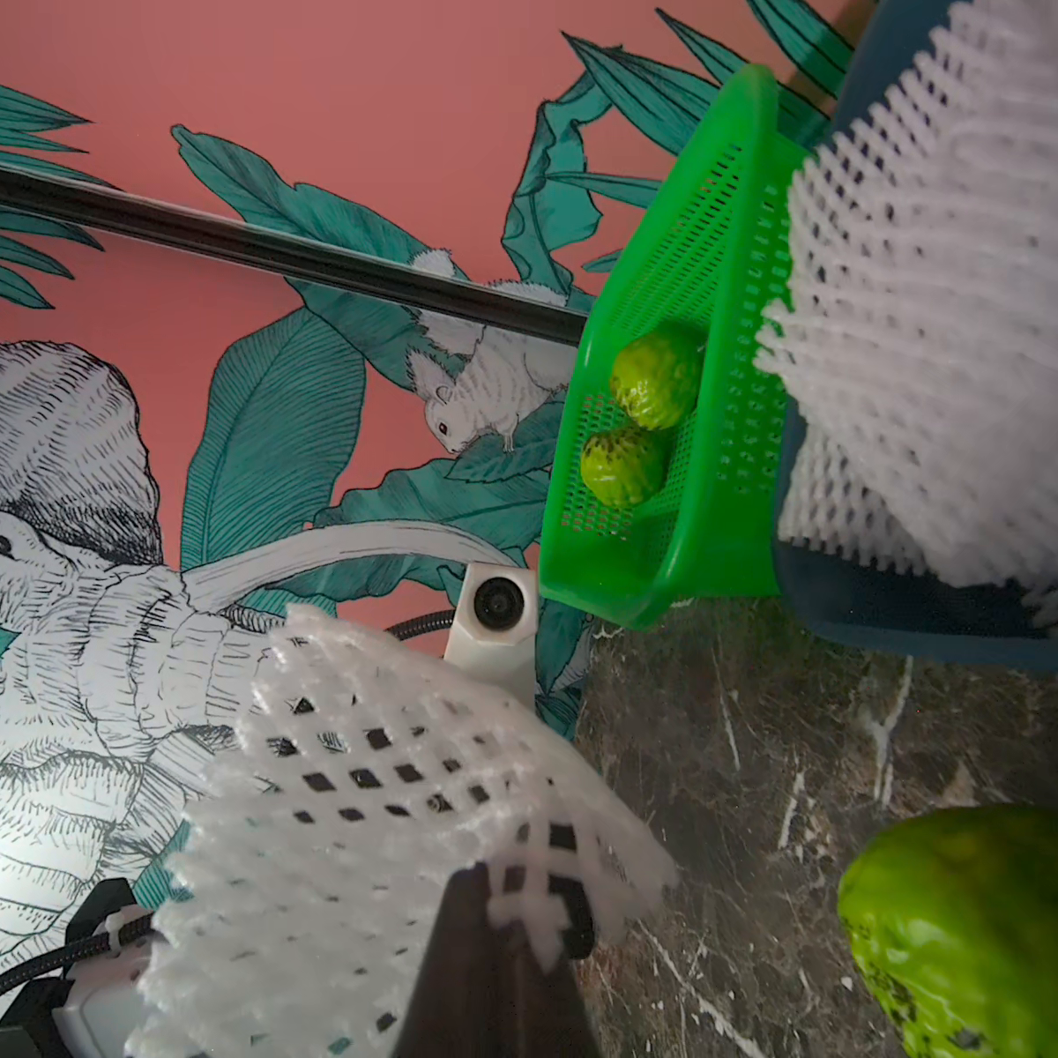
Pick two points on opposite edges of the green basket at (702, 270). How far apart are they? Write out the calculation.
True size: about 26.5 cm
Opposite edges: (656, 619), (686, 146)
Size in the image = sqrt((686 - 656)^2 + (619 - 146)^2) = 474 px
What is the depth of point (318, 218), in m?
0.677
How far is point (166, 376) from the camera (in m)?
0.734
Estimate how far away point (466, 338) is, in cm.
77.3
